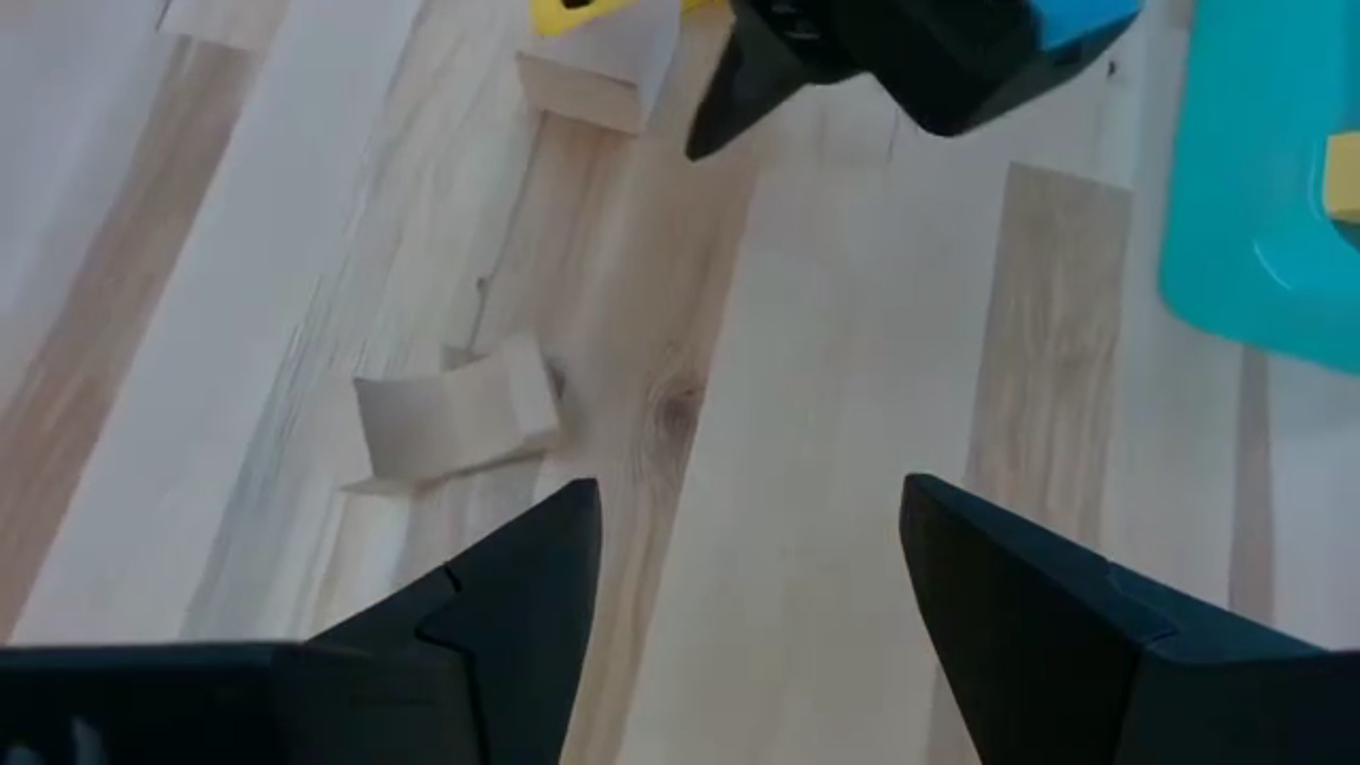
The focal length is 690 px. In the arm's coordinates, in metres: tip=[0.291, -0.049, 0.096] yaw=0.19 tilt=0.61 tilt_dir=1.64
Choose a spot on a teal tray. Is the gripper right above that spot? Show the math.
Teal tray: pixel (1259, 256)
Spot straight below the gripper: (692, 538)
Offset right in the picture: about 0.157 m
Offset up in the picture: about 0.077 m
Picture right, in the arm's axes = (cos(yaw), sin(yaw)) = (cos(0.19), sin(0.19)) = (0.982, 0.189)
Picture up, in the arm's axes = (-sin(yaw), cos(yaw)) = (-0.189, 0.982)
Move = offset right * picture right + offset up * picture up = 0.157 * (0.982, 0.189) + 0.077 * (-0.189, 0.982) = (0.140, 0.105) m
New position = tip + move = (0.291, -0.049) + (0.140, 0.105) = (0.431, 0.056) m
Distance to move = sqrt(0.140^2 + 0.105^2) = 0.175 m
Lined up (within 0.02 m)? 0.175 >= 0.02, so no
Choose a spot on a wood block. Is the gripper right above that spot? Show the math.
Wood block: pixel (421, 428)
Spot straight below the gripper: (692, 538)
Offset right in the picture: about -0.082 m
Offset up in the picture: about 0.032 m
Picture right, in the arm's axes = (cos(yaw), sin(yaw)) = (cos(0.19), sin(0.19)) = (0.982, 0.189)
Picture up, in the arm's axes = (-sin(yaw), cos(yaw)) = (-0.189, 0.982)
Move = offset right * picture right + offset up * picture up = -0.082 * (0.982, 0.189) + 0.032 * (-0.189, 0.982) = (-0.087, 0.016) m
New position = tip + move = (0.291, -0.049) + (-0.087, 0.016) = (0.204, -0.033) m
Distance to move = sqrt((-0.087)^2 + 0.016^2) = 0.088 m
Lined up (within 0.02 m)? 0.088 >= 0.02, so no
